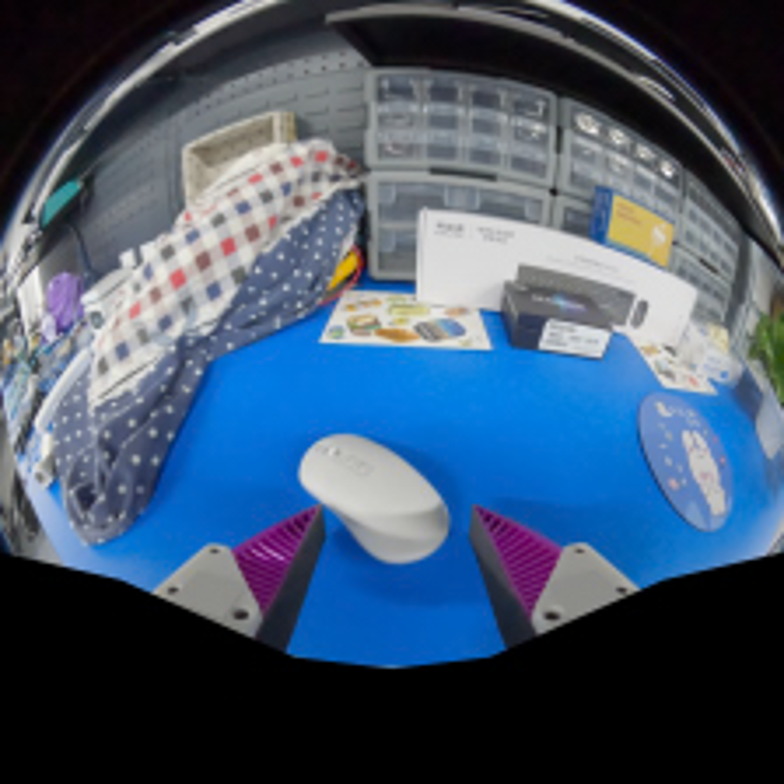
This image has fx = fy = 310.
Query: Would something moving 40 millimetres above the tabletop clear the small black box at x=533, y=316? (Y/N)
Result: N
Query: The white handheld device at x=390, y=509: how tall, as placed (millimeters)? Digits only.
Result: 30
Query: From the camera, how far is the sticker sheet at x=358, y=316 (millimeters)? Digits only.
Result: 411
